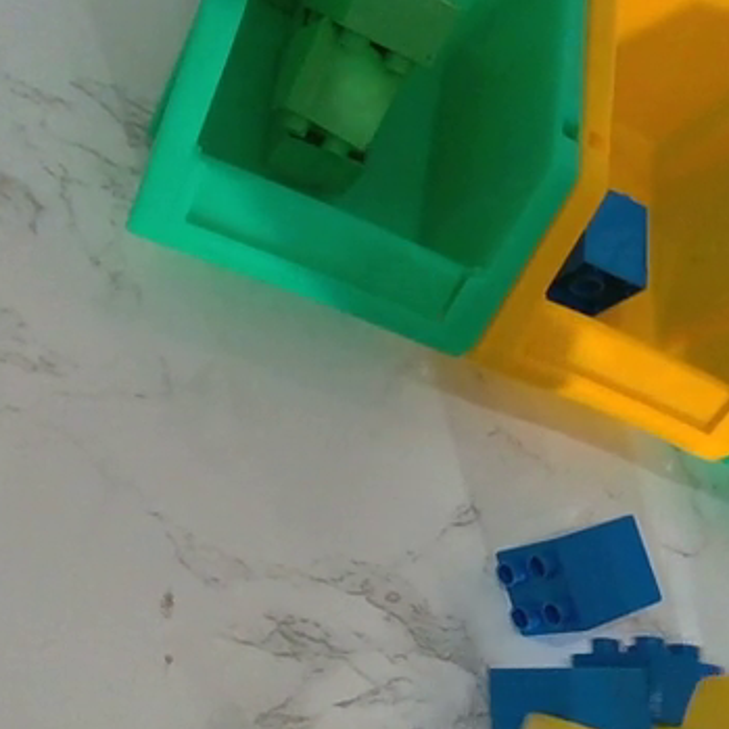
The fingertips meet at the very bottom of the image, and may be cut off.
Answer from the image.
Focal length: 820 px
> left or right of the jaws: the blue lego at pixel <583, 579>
right
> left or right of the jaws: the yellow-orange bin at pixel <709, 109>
right
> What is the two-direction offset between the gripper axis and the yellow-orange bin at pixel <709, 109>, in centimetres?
19.3 to the right, then 3.1 up
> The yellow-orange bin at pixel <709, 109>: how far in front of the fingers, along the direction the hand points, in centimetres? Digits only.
32.8
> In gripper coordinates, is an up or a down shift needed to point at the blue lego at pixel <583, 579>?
down
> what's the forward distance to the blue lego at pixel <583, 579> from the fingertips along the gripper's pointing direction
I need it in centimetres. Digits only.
14.9
